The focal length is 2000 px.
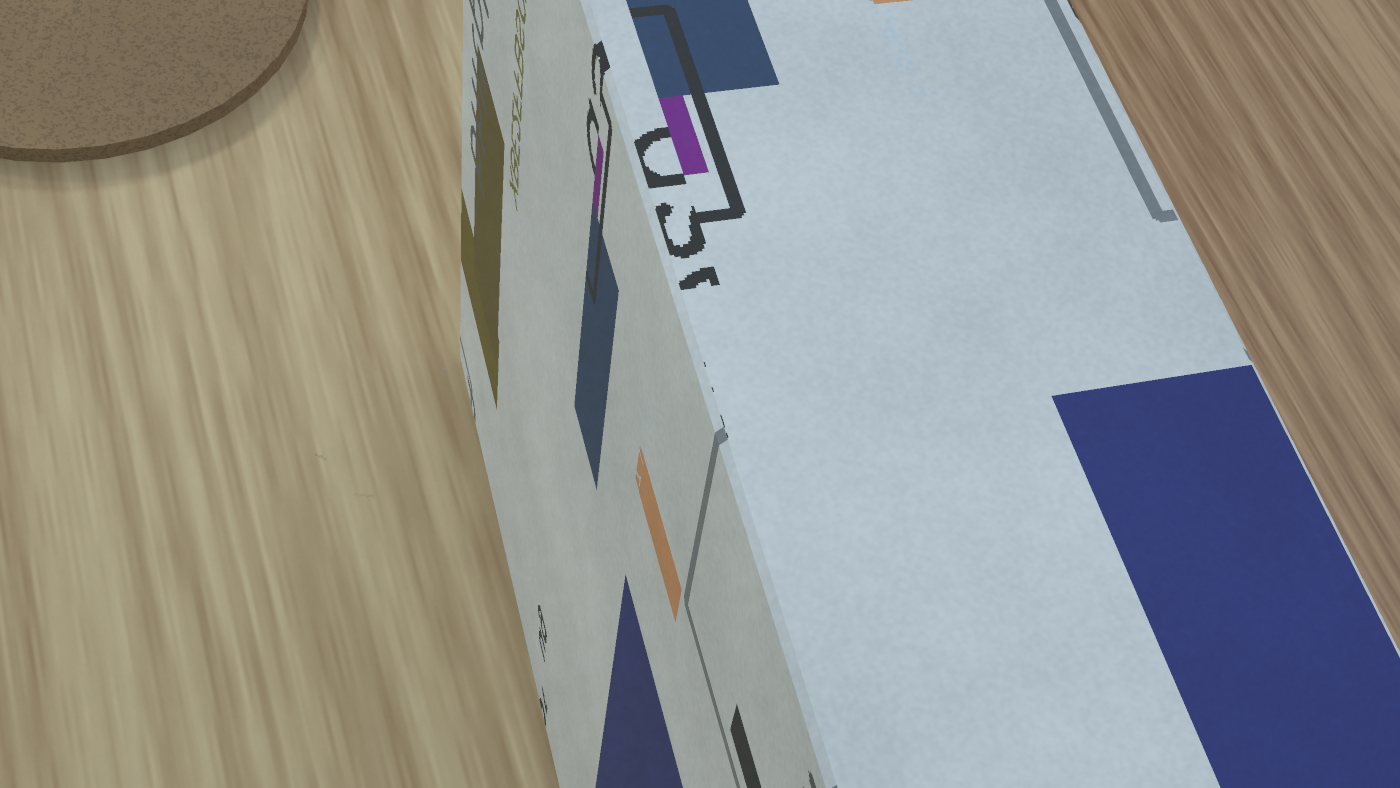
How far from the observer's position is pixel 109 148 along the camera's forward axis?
1.358 feet

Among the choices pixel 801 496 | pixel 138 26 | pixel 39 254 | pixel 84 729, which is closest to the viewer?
pixel 801 496

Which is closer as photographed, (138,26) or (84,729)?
(84,729)

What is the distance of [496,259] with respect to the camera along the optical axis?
324mm

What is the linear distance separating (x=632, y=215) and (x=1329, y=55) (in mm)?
1425

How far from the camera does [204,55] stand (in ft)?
1.412

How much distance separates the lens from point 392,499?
0.374m

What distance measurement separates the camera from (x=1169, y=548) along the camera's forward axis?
0.190 metres

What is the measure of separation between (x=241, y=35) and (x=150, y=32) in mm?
19

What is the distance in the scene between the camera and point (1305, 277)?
54.91 inches

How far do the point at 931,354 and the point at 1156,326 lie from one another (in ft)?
0.081

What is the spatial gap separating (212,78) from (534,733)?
167mm

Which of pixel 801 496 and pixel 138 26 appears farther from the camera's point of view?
pixel 138 26

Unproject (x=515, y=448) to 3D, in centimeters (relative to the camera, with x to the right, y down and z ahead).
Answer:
(-3.1, 0.9, 33.5)

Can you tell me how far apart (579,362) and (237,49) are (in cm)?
20.3

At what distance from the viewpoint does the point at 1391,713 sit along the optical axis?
0.598 feet

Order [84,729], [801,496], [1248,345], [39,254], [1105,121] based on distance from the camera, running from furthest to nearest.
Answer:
[1248,345]
[39,254]
[84,729]
[1105,121]
[801,496]

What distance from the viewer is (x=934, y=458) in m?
0.194

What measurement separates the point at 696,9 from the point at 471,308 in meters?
0.147

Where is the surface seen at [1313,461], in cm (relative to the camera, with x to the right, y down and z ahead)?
(40.0, 4.4, 130.0)

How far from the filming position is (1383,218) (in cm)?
143.6

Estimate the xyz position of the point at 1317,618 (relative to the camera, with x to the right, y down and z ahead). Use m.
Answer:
(0.058, 0.021, 0.187)

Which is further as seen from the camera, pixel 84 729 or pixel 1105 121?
pixel 84 729
